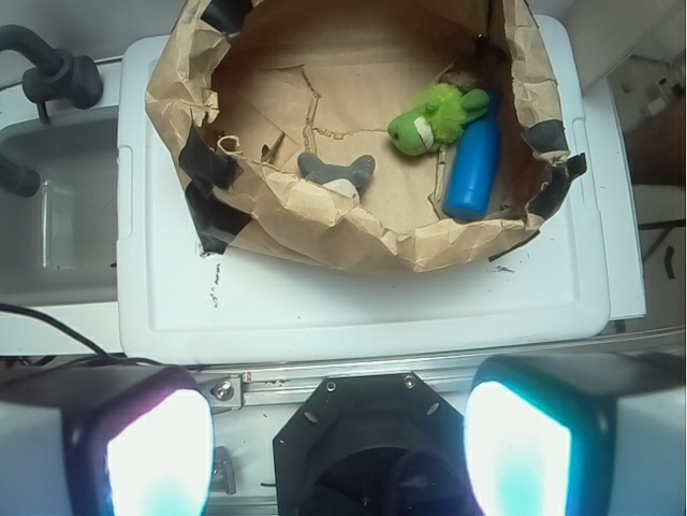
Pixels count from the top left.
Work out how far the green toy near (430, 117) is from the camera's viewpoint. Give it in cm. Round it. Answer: 27
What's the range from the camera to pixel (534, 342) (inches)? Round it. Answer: 11
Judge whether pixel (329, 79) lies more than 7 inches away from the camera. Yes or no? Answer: Yes
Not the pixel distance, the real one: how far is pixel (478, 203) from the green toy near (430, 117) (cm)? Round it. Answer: 8
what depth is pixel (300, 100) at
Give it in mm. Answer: 305
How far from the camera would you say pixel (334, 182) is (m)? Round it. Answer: 0.26
